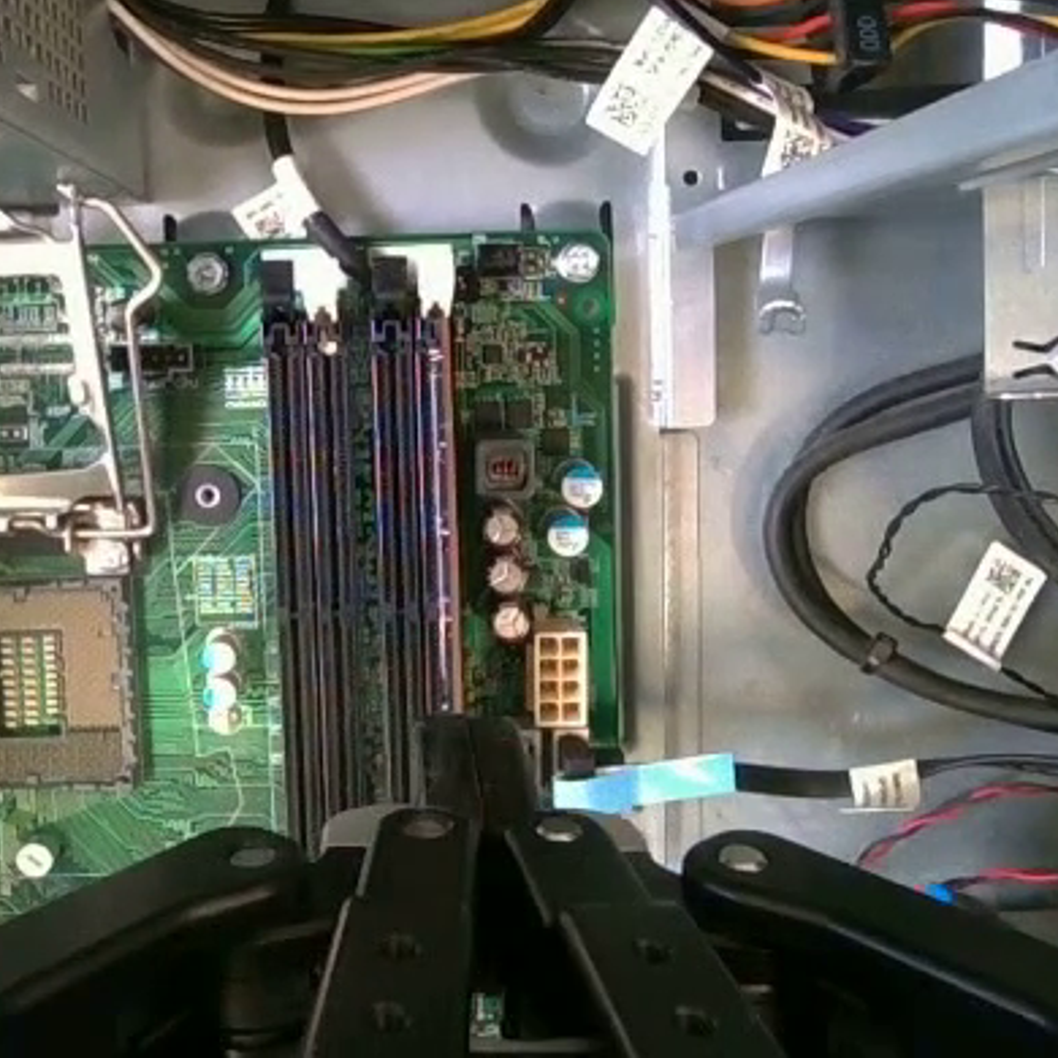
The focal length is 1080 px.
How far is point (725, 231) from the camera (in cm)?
18.3
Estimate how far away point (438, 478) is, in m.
0.20
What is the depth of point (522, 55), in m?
0.21
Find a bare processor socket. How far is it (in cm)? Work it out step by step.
Pixel: (28, 676)
Endpoints: (28, 588), (31, 781)
Apparent size = sqrt((31 - 28)^2 + (781 - 588)^2) = 193 px
Real size ≈ 4.0 cm
Distance from the camera = focal length * real size / apparent size = 1080 * 4.0 / 193 = 22.4 cm
